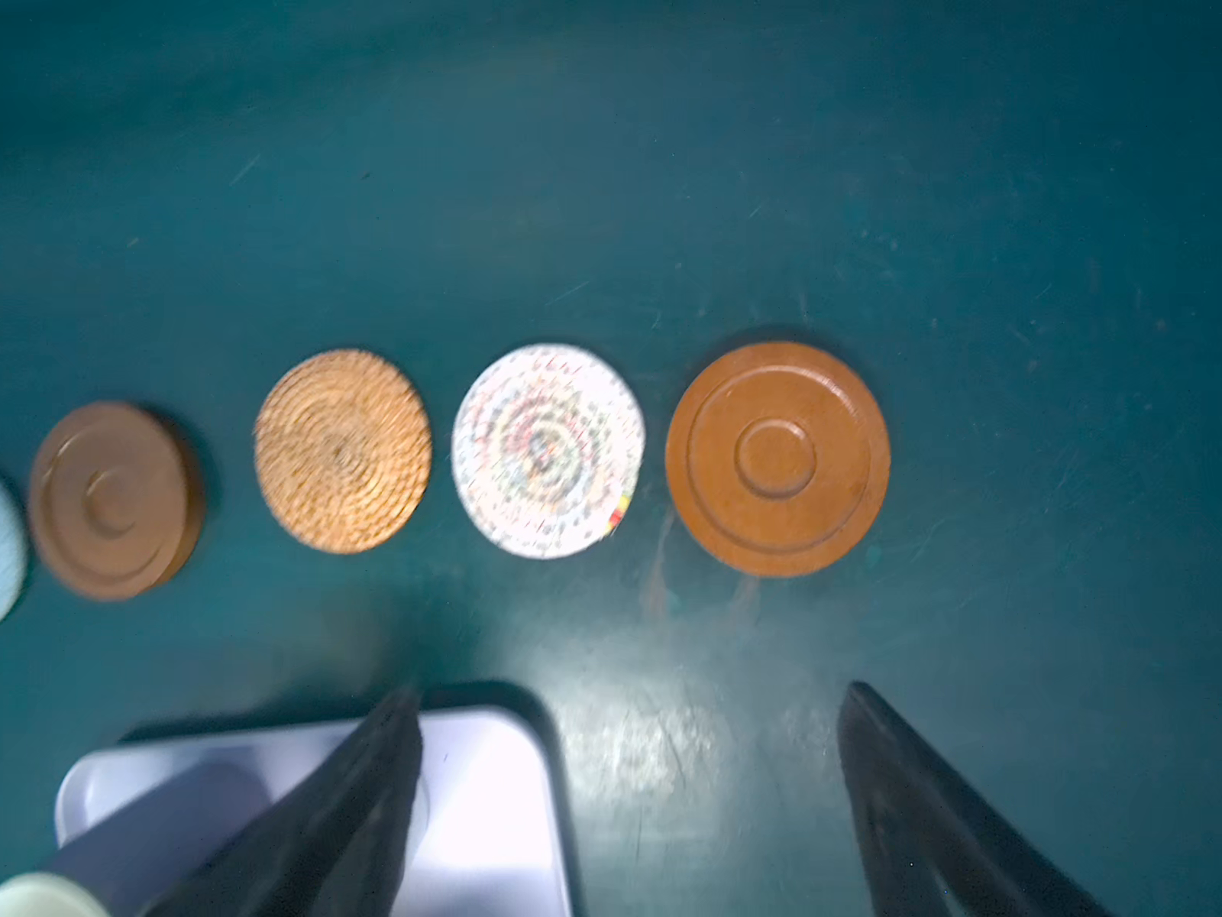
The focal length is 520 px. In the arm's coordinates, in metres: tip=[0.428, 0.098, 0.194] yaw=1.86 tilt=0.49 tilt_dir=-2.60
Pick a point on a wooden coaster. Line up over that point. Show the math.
Wooden coaster: pixel (341, 434)
Where the gripper would land: (655, 525)
Error right in the picture ≈ -0.180 m
Error up in the picture ≈ 0.045 m
Picture right, in the arm's axes = (cos(yaw), sin(yaw)) = (cos(1.86), sin(1.86)) = (-0.285, 0.958)
Picture up, in the arm's axes = (-sin(yaw), cos(yaw)) = (-0.958, -0.285)
Move = error right × picture right + error up × picture up = -0.180 × (-0.285, 0.958) + 0.045 × (-0.958, -0.285) = (0.008, -0.185) m
Goal = tip + move = (0.428, 0.098) + (0.008, -0.185) = (0.436, -0.087) m
Distance to move = √(0.008² + (-0.185)²) = 0.185 m
Already lined up (within 0.02 m)? 0.185 ≥ 0.02, so no
